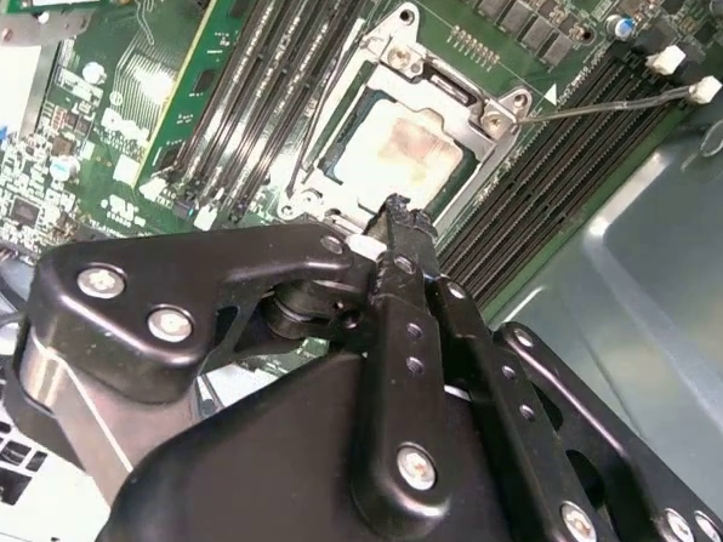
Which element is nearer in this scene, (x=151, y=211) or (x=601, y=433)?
(x=601, y=433)

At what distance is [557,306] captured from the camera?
215 mm

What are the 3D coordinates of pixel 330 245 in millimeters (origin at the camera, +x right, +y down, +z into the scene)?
(-7, -6, 111)

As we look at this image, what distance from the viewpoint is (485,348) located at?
0.327ft

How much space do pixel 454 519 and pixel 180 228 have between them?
0.637 ft

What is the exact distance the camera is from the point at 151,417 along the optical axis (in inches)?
2.60

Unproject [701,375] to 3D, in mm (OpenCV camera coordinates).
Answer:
(104, 32, 145)

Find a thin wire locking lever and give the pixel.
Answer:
(610, 103)

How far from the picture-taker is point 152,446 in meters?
0.06

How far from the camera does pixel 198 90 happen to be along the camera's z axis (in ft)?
0.57

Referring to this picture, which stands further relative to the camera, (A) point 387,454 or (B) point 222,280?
(B) point 222,280

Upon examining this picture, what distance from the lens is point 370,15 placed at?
17.6 centimetres

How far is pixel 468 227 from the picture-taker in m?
0.22

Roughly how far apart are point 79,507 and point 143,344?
0.624ft

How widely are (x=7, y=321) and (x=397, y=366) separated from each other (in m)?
0.23

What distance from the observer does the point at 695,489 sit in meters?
0.13

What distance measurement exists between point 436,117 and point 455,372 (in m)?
0.12

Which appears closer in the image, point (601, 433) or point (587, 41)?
point (601, 433)
